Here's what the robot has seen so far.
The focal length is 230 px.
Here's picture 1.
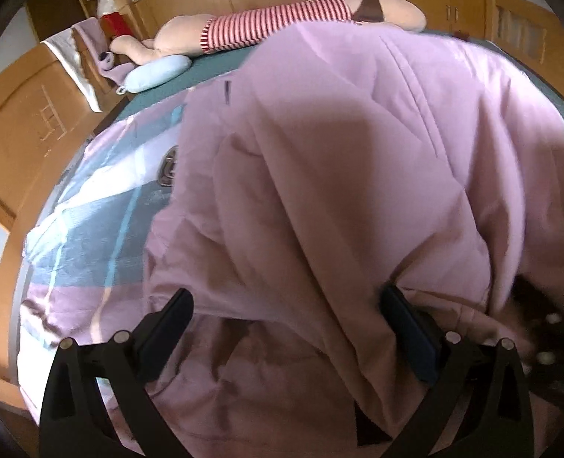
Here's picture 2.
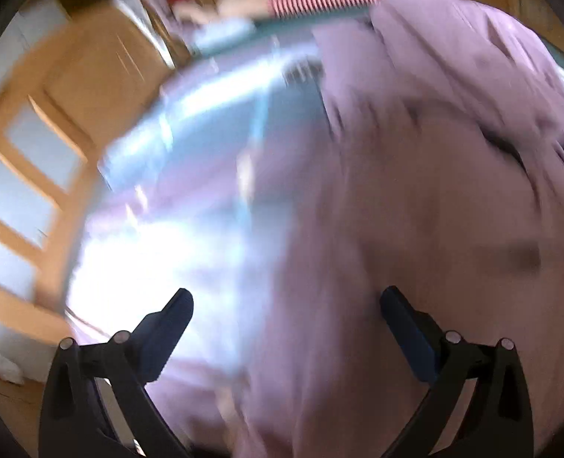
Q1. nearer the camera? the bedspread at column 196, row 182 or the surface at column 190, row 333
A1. the surface at column 190, row 333

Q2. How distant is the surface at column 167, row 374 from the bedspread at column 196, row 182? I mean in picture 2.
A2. 21.5 centimeters

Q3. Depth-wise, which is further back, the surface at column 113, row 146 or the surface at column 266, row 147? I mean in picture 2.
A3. the surface at column 113, row 146

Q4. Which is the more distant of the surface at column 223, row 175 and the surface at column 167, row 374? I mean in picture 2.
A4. the surface at column 223, row 175

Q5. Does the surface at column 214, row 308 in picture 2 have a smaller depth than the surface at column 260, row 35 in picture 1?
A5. yes

